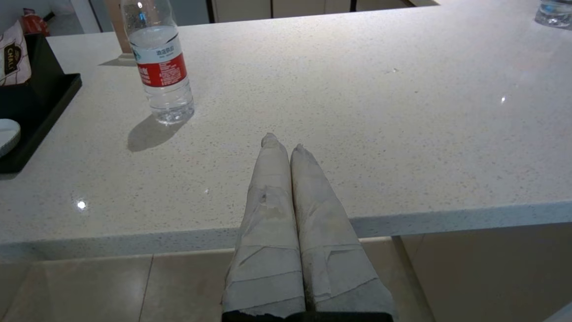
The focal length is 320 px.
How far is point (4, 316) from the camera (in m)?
1.153
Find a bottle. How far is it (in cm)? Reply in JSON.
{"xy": [147, 14], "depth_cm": 37.0}
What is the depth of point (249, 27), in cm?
71.3
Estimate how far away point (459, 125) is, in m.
0.423
